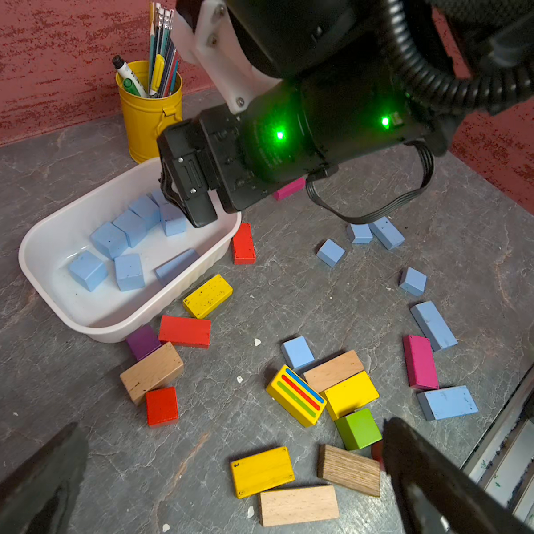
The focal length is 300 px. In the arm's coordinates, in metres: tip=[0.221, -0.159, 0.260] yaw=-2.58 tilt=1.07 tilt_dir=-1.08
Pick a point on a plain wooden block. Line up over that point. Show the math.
Plain wooden block: pixel (301, 505)
Spot straight below the gripper: (203, 465)
Gap right in the image ~ 0.093 m
Gap up in the image ~ -0.030 m
Image right, in the arm's axes = (cos(yaw), sin(yaw)) = (cos(-2.58), sin(-2.58)) = (-0.846, -0.533)
Image up, in the arm's axes = (-sin(yaw), cos(yaw)) = (0.533, -0.846)
Move = gap right * image right + gap up * image up = 0.093 * (-0.846, -0.533) + (-0.030) * (0.533, -0.846) = (-0.095, -0.024) m
Goal = tip + move = (0.221, -0.159) + (-0.095, -0.024) = (0.126, -0.183) m
Length of the move = sqrt((-0.095)**2 + (-0.024)**2) = 0.098 m
Lined up already (within 0.02 m)? 0.098 >= 0.02, so no
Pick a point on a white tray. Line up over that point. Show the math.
White tray: pixel (106, 314)
Spot straight below the gripper: (203, 465)
Gap right in the image ~ -0.127 m
Gap up in the image ~ 0.146 m
Image right, in the arm's axes = (cos(yaw), sin(yaw)) = (cos(-2.58), sin(-2.58)) = (-0.846, -0.533)
Image up, in the arm's axes = (-sin(yaw), cos(yaw)) = (0.533, -0.846)
Move = gap right * image right + gap up * image up = -0.127 * (-0.846, -0.533) + 0.146 * (0.533, -0.846) = (0.185, -0.056) m
Goal = tip + move = (0.221, -0.159) + (0.185, -0.056) = (0.406, -0.215) m
Length of the move = sqrt(0.185**2 + (-0.056)**2) = 0.193 m
Lined up already (within 0.02 m)? 0.193 >= 0.02, so no
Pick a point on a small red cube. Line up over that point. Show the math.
Small red cube: pixel (162, 405)
Spot straight below the gripper: (203, 465)
Gap right in the image ~ -0.045 m
Gap up in the image ~ 0.047 m
Image right, in the arm's axes = (cos(yaw), sin(yaw)) = (cos(-2.58), sin(-2.58)) = (-0.846, -0.533)
Image up, in the arm's axes = (-sin(yaw), cos(yaw)) = (0.533, -0.846)
Move = gap right * image right + gap up * image up = -0.045 * (-0.846, -0.533) + 0.047 * (0.533, -0.846) = (0.063, -0.016) m
Goal = tip + move = (0.221, -0.159) + (0.063, -0.016) = (0.284, -0.175) m
Length of the move = sqrt(0.063**2 + (-0.016)**2) = 0.065 m
Lined up already (within 0.02 m)? 0.065 >= 0.02, so no
